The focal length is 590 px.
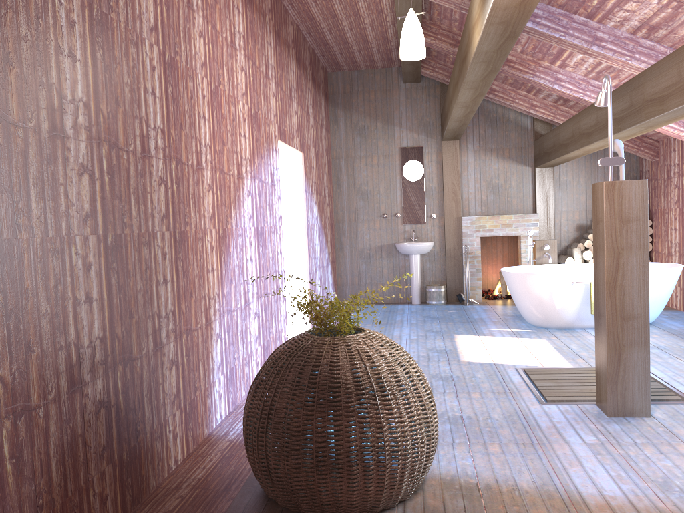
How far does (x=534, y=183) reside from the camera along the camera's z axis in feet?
29.4

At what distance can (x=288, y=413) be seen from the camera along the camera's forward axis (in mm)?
2575

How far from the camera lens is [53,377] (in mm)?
2211

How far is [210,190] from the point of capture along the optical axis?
155 inches

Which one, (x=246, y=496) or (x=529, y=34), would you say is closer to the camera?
(x=246, y=496)

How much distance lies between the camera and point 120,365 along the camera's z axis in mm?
2699

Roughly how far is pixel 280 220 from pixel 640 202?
330 centimetres

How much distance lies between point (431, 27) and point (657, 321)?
4273 mm

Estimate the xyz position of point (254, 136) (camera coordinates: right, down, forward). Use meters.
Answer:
(-0.74, -1.02, 5.05)

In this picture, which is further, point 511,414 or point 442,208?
point 442,208

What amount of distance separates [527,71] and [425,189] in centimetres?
276

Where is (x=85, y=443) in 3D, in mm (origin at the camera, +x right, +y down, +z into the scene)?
(-1039, 760, 2404)

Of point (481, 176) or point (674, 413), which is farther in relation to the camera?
point (481, 176)

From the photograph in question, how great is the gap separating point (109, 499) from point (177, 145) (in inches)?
74.8

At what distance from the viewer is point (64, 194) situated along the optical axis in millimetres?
2319

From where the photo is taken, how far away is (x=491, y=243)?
10.2 m

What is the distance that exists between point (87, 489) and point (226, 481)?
0.80 m

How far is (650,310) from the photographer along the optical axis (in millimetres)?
6442

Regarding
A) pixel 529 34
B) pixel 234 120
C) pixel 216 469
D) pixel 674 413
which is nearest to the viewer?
pixel 216 469

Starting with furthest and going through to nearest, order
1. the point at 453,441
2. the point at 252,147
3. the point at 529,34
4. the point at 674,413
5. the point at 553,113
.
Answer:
the point at 553,113 > the point at 529,34 > the point at 252,147 > the point at 674,413 > the point at 453,441

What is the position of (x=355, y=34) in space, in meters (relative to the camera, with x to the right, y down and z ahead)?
(0.17, -2.77, 7.40)

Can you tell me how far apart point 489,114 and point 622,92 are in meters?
3.91

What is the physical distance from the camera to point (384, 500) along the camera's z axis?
8.56 feet
